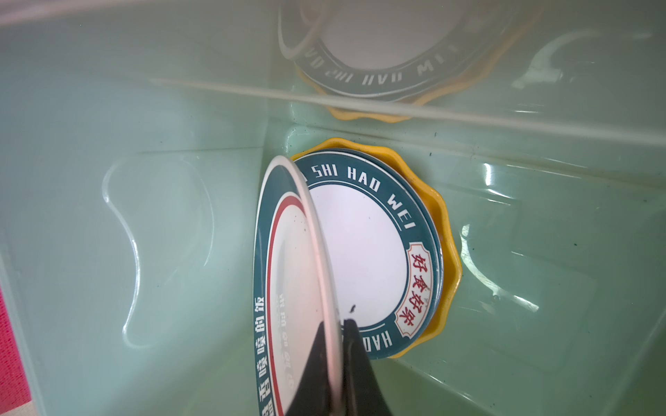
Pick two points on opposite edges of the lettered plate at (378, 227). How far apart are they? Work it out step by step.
Actual size ≈ 15.9 cm
Opposite edges: (353, 151), (409, 345)
Size in pixels = sqrt((409 - 353)^2 + (345 - 151)^2) = 202 px
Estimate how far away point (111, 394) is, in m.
0.172
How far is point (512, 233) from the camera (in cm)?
17.6
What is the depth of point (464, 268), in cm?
19.6
